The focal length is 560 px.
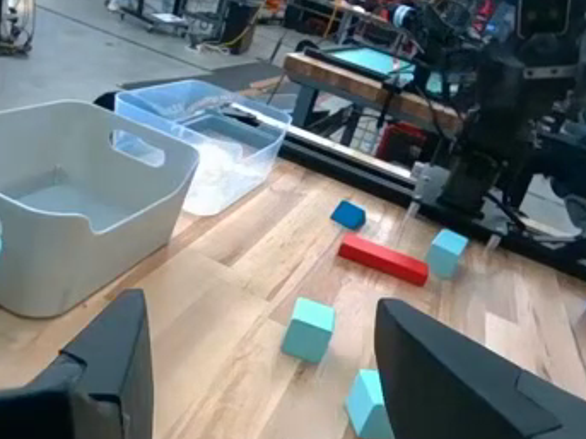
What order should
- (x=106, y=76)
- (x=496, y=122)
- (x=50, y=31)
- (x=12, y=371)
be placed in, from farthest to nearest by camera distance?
(x=50, y=31), (x=106, y=76), (x=496, y=122), (x=12, y=371)

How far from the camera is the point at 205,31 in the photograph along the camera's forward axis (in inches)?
181.53

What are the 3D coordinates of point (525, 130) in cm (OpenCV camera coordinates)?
(26.4, -10.1, 65.0)

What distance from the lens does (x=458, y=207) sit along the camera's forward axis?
728 mm

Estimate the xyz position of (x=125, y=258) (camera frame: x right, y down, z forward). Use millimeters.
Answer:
(-123, 29, 396)

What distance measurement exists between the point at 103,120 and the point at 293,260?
8.29 inches

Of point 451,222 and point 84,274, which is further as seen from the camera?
point 451,222

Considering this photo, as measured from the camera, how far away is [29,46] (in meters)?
3.682

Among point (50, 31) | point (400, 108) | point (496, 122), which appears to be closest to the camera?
point (496, 122)

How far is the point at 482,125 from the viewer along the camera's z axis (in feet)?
2.200

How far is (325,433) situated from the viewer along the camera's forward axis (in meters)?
0.327

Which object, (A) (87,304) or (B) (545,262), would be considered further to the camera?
(B) (545,262)

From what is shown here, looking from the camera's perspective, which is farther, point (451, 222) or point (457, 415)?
point (451, 222)

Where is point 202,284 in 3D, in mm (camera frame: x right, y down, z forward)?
(-71, 51, 427)

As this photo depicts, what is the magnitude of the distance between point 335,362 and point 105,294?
0.169 metres

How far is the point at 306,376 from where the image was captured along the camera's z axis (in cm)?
36.9

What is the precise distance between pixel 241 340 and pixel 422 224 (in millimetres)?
386

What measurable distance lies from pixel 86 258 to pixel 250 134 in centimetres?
41.6

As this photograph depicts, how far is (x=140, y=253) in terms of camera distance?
0.417 metres

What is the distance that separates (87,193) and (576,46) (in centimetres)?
47.1

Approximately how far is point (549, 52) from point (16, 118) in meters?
0.479

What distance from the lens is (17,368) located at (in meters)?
0.294

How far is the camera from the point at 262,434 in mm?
310
